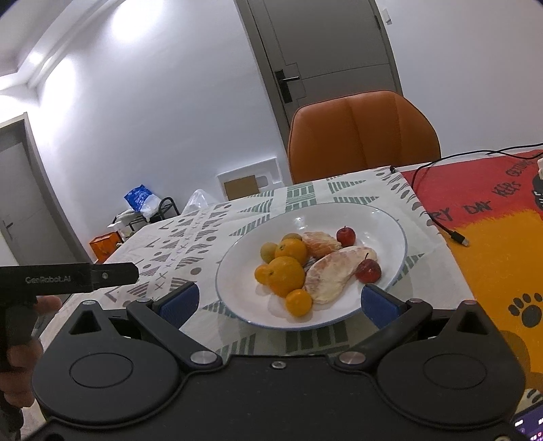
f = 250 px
how much further is point <101, 244> than point <195, 166> from the cam
From the camera, point <101, 244> is more distant than point <195, 166> by 0.32 m.
how much further is point <273, 127> than point <134, 298> from the cam
From the camera, point <273, 127> is more distant than point <134, 298> by 1.29 m.
how much further is point <98, 238> than point <143, 37> from the cam
From the camera, point <98, 238> is more distant than point <143, 37> by 0.88 m.
What's the z-distance of point <208, 296> from the camera?
From where the picture was taken, point <208, 296> is about 0.30 m away.
